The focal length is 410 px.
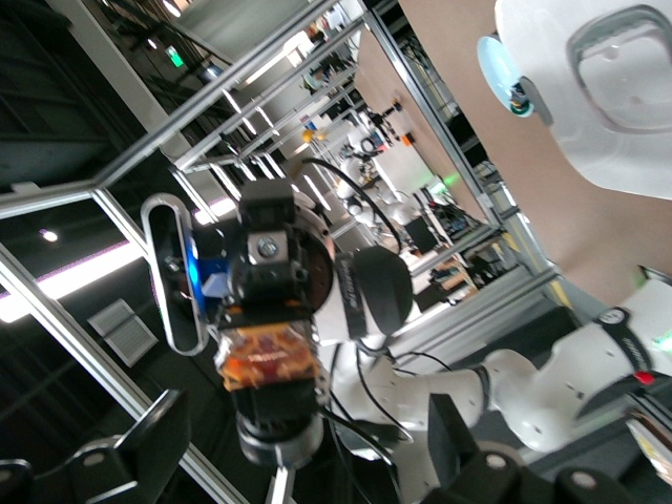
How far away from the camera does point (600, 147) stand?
39.0 centimetres

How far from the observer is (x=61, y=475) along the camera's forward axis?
10.1 cm

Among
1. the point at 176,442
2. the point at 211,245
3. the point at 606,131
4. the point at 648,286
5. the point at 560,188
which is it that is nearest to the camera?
the point at 176,442

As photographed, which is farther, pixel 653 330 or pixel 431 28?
pixel 431 28

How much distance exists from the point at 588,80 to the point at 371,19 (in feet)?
5.97

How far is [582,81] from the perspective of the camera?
352mm

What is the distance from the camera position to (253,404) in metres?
0.20

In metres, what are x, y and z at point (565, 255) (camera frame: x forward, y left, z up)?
(1.241, -0.697, -0.006)

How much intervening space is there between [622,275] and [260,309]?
1.02 metres

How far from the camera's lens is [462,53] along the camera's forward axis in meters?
1.01

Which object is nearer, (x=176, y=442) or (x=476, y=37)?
(x=176, y=442)

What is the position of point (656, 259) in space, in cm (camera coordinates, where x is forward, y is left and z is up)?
(75.4, -59.6, -1.2)

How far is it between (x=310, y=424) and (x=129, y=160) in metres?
1.47

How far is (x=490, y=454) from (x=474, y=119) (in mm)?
1308

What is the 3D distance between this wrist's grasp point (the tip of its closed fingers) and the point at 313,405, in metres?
0.04

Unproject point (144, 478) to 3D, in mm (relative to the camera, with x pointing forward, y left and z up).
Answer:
(116, 56, -65)

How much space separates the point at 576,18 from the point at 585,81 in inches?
2.31

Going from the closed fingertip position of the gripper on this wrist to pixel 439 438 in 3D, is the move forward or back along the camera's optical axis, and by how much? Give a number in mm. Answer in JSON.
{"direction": "back", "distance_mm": 33}

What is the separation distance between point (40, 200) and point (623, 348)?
1505 mm

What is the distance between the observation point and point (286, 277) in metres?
0.21

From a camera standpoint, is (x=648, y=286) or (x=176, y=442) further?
(x=648, y=286)

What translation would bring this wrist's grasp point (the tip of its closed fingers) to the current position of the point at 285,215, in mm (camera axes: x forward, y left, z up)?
(58, 18, 80)

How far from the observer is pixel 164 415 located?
129 millimetres

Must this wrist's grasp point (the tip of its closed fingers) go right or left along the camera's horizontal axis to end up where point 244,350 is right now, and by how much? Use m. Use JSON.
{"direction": "left", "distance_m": 0.036}

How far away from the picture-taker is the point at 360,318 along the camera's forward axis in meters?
0.43

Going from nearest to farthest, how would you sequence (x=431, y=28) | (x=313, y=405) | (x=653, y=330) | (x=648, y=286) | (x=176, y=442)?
(x=176, y=442) < (x=313, y=405) < (x=653, y=330) < (x=648, y=286) < (x=431, y=28)

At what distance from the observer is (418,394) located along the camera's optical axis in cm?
75.1
